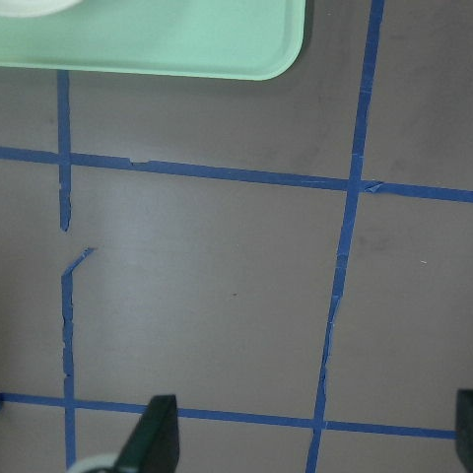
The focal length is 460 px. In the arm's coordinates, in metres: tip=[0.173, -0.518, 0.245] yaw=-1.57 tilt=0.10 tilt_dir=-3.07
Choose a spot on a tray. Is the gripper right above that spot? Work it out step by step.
Tray: pixel (200, 38)
Spot straight below the gripper: (293, 248)
Error right in the picture: about -0.070 m
Error up in the picture: about 0.170 m
Picture right, in the arm's axes = (cos(yaw), sin(yaw)) = (cos(-1.57), sin(-1.57)) = (0.001, -1.000)
Picture up, in the arm's axes = (-sin(yaw), cos(yaw)) = (1.000, 0.001)
Move = error right * picture right + error up * picture up = -0.070 * (0.001, -1.000) + 0.170 * (1.000, 0.001) = (0.170, 0.070) m
Target = tip + move = (0.173, -0.518) + (0.170, 0.070) = (0.343, -0.448) m
Length of the move = sqrt(0.170^2 + 0.070^2) = 0.184 m
Lined up (within 0.02 m)? 0.184 >= 0.02, so no
